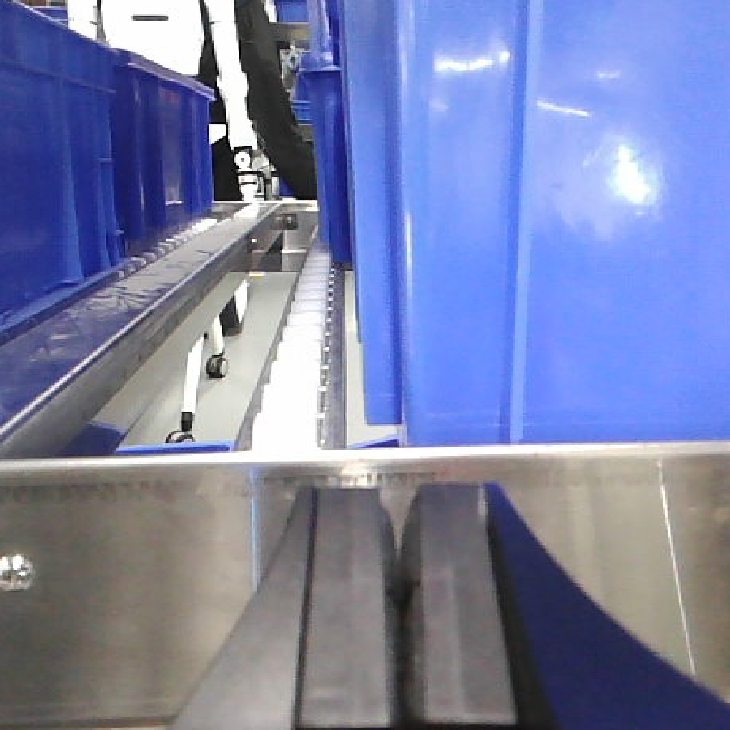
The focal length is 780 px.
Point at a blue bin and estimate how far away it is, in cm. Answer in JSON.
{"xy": [160, 113], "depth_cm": 77.9}
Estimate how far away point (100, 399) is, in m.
0.295
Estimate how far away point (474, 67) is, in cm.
18.6
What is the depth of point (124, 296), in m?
0.381
